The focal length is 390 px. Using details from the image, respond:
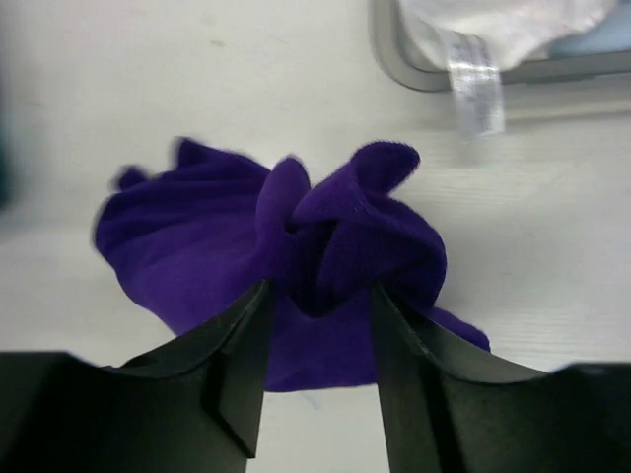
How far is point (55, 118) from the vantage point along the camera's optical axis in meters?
0.480

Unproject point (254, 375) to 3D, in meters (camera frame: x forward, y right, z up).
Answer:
(0.114, -0.020, -0.039)

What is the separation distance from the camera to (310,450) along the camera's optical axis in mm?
394

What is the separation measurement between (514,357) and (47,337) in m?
0.559

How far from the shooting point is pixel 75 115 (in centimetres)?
46.8

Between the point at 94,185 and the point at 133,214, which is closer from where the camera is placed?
the point at 133,214

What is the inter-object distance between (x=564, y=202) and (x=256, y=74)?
0.304 meters

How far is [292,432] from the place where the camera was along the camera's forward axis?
0.399m

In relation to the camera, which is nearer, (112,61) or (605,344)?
(605,344)

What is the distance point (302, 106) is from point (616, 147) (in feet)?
0.866

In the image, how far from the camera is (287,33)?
1.224 ft

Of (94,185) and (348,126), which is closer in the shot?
(348,126)

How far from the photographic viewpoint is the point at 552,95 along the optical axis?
0.304m

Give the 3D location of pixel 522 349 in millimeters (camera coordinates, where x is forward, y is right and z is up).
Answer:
(324, 167, -90)

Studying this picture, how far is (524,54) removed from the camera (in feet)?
0.745

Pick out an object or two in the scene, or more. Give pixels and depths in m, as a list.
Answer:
- purple towel (340, 232): 0.139 m

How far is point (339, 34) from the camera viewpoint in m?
0.357

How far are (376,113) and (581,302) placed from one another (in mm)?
233
